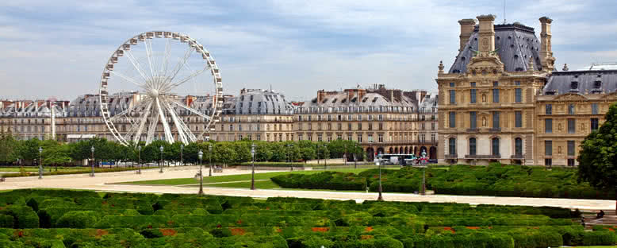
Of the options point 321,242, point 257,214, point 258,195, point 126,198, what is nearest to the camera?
point 321,242

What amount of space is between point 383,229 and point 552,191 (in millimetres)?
29100

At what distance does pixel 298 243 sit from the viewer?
3669cm

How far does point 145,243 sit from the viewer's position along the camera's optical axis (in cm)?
3541

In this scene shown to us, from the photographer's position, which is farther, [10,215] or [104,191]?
[104,191]

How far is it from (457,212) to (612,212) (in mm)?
10120

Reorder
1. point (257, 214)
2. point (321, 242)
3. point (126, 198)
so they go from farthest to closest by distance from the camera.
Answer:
point (126, 198) → point (257, 214) → point (321, 242)

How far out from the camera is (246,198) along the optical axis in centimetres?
5772

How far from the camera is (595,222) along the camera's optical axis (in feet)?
161

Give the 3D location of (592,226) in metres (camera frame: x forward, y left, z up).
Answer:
(45.88, -13.36, -4.79)

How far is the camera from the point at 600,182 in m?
54.7

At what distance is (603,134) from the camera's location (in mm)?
54438

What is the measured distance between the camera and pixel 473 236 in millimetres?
38688

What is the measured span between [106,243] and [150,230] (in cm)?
345

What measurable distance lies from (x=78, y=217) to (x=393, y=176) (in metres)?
37.9

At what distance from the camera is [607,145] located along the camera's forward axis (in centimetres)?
5328

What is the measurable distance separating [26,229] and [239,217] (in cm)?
980

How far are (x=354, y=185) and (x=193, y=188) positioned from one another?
42.3ft

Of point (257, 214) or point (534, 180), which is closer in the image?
point (257, 214)

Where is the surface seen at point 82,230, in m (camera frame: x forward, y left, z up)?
(38.84, 9.01, -4.25)

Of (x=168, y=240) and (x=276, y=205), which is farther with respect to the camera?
(x=276, y=205)

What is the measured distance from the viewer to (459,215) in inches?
1864

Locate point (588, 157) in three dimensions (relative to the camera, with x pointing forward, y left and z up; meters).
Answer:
(54.12, -15.50, -1.87)
